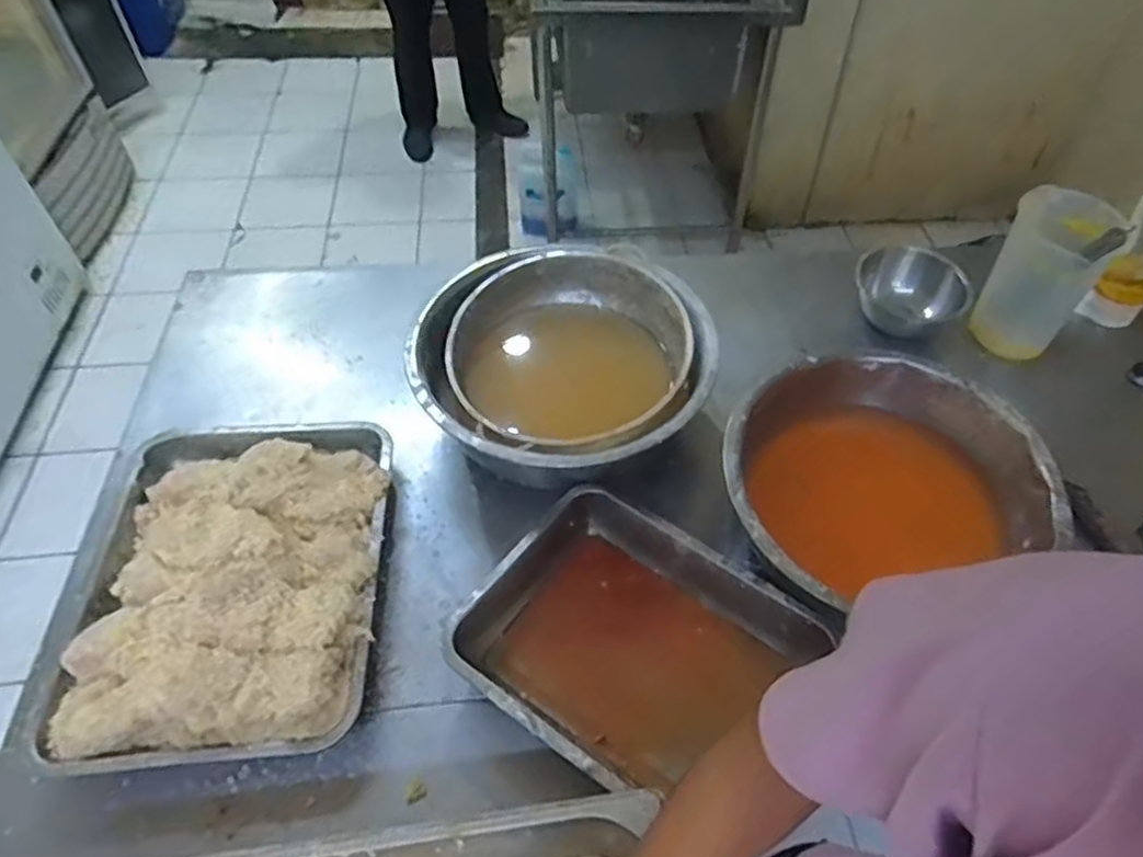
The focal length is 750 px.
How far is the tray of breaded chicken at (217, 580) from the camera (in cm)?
79.9
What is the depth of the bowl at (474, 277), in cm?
98.9
